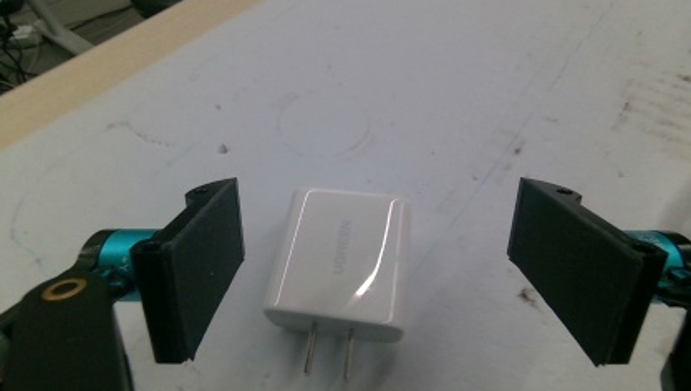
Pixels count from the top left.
distance camera the spot at <269, 299>
I need it in cm. 11.8 cm
How far from the camera would you say the spot at <439, 96> is in cm? 20.5 cm
Which is the more faraway one, the spot at <353, 88> or the spot at <95, 196>? the spot at <353, 88>
Camera distance of the spot at <164, 82> in cm? 21.7 cm
What depth would a depth sensor at the camera report for the spot at <595, 371> in cm? 12.7 cm
Looking at this photo, what's the depth of the spot at <125, 312> in cm? 13.1 cm
Estimate how far the spot at <95, 196> lies from the spot at <595, 371> in the physical scene. I need it in cm. 22.4 cm
